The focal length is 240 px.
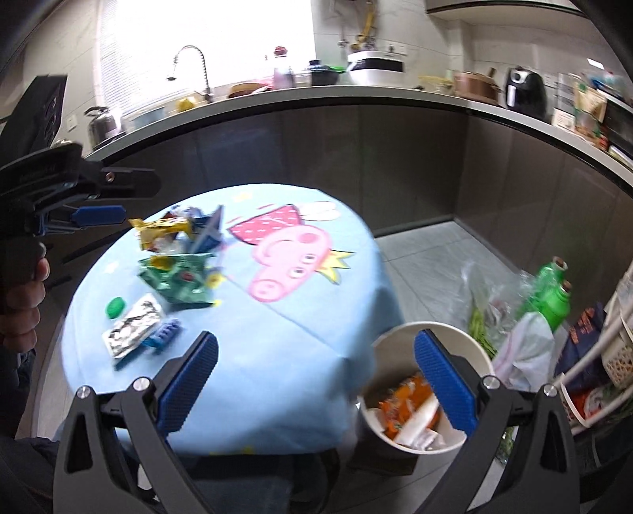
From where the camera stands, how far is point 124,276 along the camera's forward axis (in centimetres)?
32.4

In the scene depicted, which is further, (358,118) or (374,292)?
(358,118)

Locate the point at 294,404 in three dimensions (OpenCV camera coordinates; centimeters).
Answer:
(-1.9, 11.6, 17.5)

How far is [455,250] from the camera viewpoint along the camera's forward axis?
3.891 ft

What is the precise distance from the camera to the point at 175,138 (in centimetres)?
72.4

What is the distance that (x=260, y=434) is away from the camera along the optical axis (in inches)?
6.22

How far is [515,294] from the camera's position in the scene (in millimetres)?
628

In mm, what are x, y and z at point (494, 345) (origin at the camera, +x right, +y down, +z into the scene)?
(632, 294, 664)

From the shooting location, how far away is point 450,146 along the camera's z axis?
107.1 cm

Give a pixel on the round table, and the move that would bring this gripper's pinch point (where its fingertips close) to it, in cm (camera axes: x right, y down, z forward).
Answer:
[301, 356], offset (-1.6, 4.7, 7.8)

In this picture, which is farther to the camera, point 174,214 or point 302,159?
point 302,159

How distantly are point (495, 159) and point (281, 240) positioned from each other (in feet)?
4.011

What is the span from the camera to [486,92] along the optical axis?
87.8cm

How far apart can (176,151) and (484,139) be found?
1.457 meters

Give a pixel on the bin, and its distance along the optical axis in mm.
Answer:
[396, 344], 349 mm

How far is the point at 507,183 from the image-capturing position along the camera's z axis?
893mm

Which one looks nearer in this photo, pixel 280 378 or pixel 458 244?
pixel 280 378

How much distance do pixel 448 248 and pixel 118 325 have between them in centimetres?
138.7

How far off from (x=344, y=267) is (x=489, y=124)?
124.8 cm
